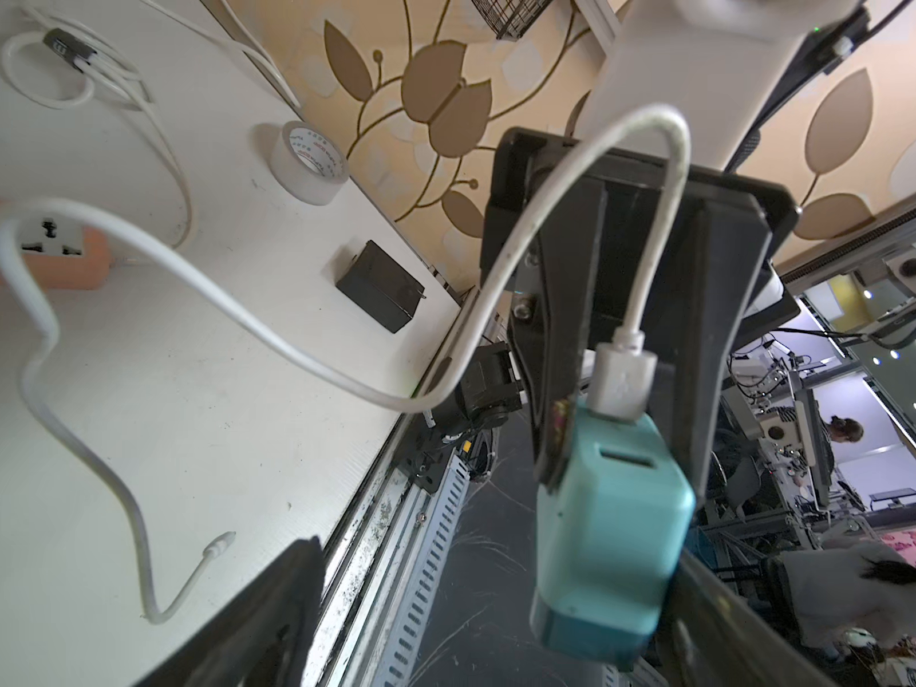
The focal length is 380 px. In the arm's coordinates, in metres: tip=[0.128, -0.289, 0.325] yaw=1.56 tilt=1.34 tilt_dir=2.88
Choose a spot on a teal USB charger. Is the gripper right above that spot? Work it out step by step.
Teal USB charger: pixel (609, 536)
Where the gripper would land: (485, 558)
Offset right in the picture ≈ 0.003 m
Offset up in the picture ≈ -0.002 m
Picture right, in the arm's axes = (cos(yaw), sin(yaw)) = (cos(1.56), sin(1.56)) = (0.011, 1.000)
Picture up, in the arm's axes = (-sin(yaw), cos(yaw)) = (-1.000, 0.011)
Move = offset right × picture right + offset up × picture up = 0.003 × (0.011, 1.000) + (-0.002) × (-1.000, 0.011) = (0.002, 0.003) m
Target = tip + move = (0.128, -0.289) + (0.002, 0.003) = (0.130, -0.286) m
Distance to move = √(0.002² + 0.003²) = 0.004 m
Lined up (within 0.02 m)? 0.004 < 0.02, so yes
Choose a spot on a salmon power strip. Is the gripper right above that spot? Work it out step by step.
Salmon power strip: pixel (32, 253)
Where the gripper would land: (485, 558)
Offset right in the picture ≈ -0.186 m
Offset up in the picture ≈ 0.201 m
Picture right, in the arm's axes = (cos(yaw), sin(yaw)) = (cos(1.56), sin(1.56)) = (0.011, 1.000)
Picture up, in the arm's axes = (-sin(yaw), cos(yaw)) = (-1.000, 0.011)
Move = offset right × picture right + offset up × picture up = -0.186 × (0.011, 1.000) + 0.201 × (-1.000, 0.011) = (-0.203, -0.184) m
Target = tip + move = (0.128, -0.289) + (-0.203, -0.184) = (-0.075, -0.473) m
Distance to move = √((-0.203)² + (-0.184)²) = 0.274 m
Lined up (within 0.02 m)? 0.274 ≥ 0.02, so no
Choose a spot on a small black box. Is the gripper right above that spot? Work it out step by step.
Small black box: pixel (380, 285)
Where the gripper would land: (485, 558)
Offset right in the picture ≈ 0.057 m, ignoring height (the point only appears left of the landing spot because of the viewpoint)
Offset up in the picture ≈ 0.368 m
Picture right, in the arm's axes = (cos(yaw), sin(yaw)) = (cos(1.56), sin(1.56)) = (0.011, 1.000)
Picture up, in the arm's axes = (-sin(yaw), cos(yaw)) = (-1.000, 0.011)
Move = offset right × picture right + offset up × picture up = 0.057 × (0.011, 1.000) + 0.368 × (-1.000, 0.011) = (-0.367, 0.061) m
Target = tip + move = (0.128, -0.289) + (-0.367, 0.061) = (-0.239, -0.228) m
Distance to move = √((-0.367)² + 0.061²) = 0.372 m
Lined up (within 0.02 m)? 0.372 ≥ 0.02, so no
